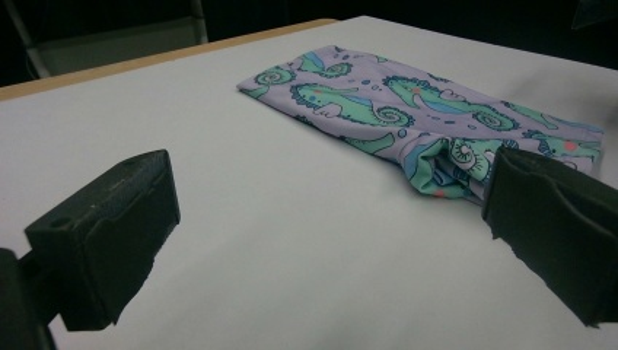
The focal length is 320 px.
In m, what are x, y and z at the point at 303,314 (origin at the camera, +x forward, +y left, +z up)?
(0.145, 0.002, -0.064)

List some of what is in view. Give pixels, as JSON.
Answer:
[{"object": "cloth", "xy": [423, 124]}]

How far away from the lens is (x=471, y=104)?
0.289 meters

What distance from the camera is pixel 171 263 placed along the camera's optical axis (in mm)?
164

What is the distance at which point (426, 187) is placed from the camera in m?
0.206

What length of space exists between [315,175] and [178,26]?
68.49 inches

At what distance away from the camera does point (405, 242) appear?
0.181m

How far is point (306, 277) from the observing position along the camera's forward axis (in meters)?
0.160

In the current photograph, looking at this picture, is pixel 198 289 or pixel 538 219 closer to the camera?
pixel 538 219

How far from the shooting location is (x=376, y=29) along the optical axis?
1.775 feet

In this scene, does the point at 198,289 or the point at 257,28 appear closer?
the point at 198,289

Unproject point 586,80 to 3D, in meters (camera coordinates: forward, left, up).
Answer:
(0.379, -0.335, 0.114)

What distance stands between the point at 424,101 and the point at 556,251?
9.73 inches

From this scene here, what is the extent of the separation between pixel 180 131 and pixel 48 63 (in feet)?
5.060

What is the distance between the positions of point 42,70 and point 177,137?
5.005 feet

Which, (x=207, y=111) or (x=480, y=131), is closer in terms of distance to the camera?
(x=480, y=131)

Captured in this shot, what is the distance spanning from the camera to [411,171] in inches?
8.06

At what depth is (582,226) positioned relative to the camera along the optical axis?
58 mm
